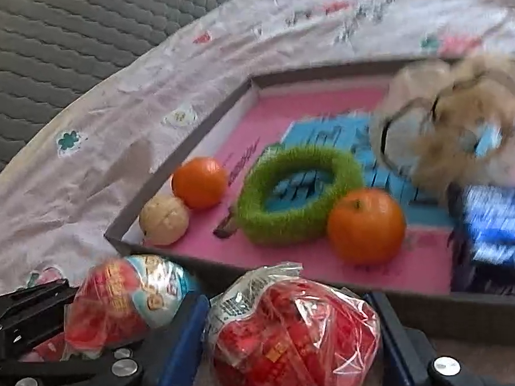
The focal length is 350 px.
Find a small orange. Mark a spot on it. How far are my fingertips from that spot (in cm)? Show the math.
Where the fingertips would meet: pixel (290, 304), depth: about 12.9 cm
Small orange: pixel (199, 183), depth: about 23.6 cm
Forward = object depth - fingertip depth = 23.6 - 12.9 = 10.7 cm
Right of the fingertips: about -6.1 cm
Down from the fingertips: about -5.4 cm
Straight-line distance = sqrt(forward^2 + right^2 + down^2) = sqrt(10.7^2 + (-6.1)^2 + (-5.4)^2) = 13.4 cm
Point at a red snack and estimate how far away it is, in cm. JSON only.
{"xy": [295, 356], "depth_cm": 7.9}
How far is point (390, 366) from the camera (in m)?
0.08
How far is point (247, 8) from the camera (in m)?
0.69
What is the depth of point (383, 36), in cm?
39.0
